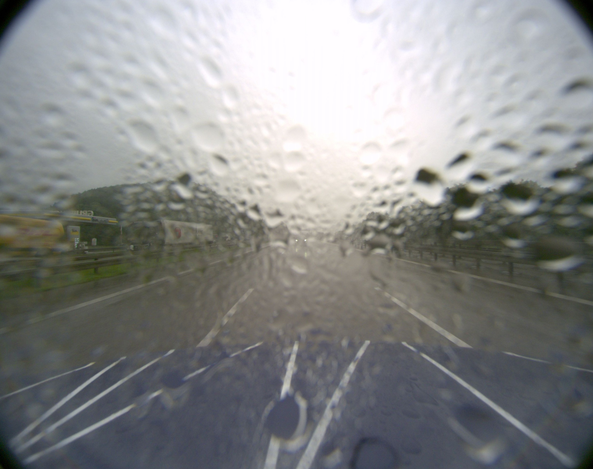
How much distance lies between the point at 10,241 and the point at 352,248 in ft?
81.9

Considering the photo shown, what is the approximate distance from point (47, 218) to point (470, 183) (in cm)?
6733

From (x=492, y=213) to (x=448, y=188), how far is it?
1235 cm

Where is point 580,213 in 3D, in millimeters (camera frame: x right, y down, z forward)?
(30924, -2536, 22728)

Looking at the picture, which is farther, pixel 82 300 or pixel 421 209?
pixel 421 209

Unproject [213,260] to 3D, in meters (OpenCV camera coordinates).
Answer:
(-6.05, 1.74, 15.04)

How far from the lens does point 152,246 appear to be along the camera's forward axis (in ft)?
74.1

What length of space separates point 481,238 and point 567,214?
36.8ft

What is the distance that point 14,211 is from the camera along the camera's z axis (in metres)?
26.3

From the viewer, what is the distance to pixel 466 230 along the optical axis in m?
37.3

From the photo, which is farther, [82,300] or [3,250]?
[3,250]

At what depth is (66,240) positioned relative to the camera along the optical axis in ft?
47.1

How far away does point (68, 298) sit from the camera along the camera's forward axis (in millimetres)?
6254

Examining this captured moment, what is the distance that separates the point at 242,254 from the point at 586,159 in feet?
143

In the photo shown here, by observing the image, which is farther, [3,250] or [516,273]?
[3,250]

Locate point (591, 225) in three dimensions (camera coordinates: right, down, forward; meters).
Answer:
(30.14, -1.12, 21.38)

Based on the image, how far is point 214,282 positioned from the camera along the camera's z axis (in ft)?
25.4

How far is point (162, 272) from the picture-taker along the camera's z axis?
33.9 feet

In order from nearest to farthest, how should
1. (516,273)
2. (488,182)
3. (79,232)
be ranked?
(516,273), (488,182), (79,232)

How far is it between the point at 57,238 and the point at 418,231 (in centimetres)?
6207

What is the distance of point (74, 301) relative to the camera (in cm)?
593

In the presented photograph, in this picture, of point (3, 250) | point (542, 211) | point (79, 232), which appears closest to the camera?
point (3, 250)

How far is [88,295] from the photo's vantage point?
6.43m
